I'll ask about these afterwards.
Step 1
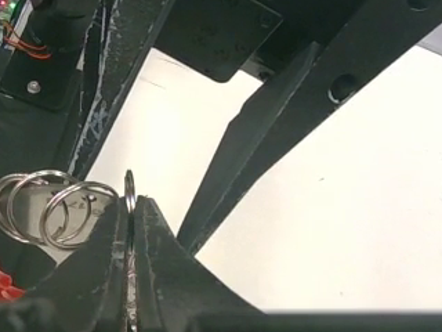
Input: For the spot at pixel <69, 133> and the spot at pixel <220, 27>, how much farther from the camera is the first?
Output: around 355 mm
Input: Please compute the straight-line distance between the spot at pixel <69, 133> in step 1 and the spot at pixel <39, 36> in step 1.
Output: around 115 mm
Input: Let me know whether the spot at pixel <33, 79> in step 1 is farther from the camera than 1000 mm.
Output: no
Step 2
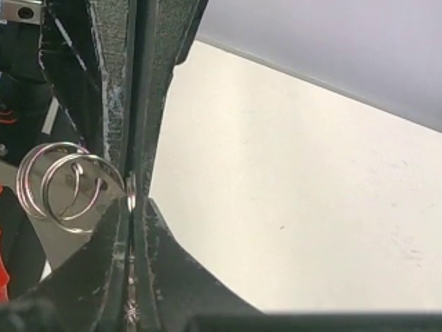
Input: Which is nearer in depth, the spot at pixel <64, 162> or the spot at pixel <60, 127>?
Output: the spot at pixel <64, 162>
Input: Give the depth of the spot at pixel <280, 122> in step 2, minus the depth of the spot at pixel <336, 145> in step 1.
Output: 115 mm
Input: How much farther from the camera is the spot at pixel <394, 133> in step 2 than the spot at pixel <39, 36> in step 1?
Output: 370 mm
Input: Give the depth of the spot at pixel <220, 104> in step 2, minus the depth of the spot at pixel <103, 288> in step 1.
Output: 704 mm
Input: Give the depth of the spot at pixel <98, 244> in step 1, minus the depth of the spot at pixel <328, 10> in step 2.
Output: -790 mm
